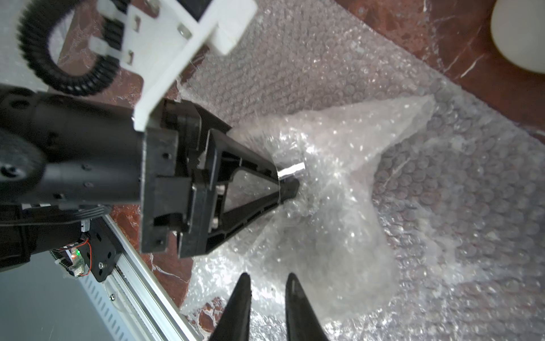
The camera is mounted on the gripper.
Input: The bubble wrap near (458,187): how far in front of the fingers, along the direction the hand points? Give it in centimeters.
Output: 7.3 centimetres
Input: What's the sideways correction so the jaws line up with the bubble wrap near (458,187)? Give it in centimeters.
Output: 15.7 centimetres to the right
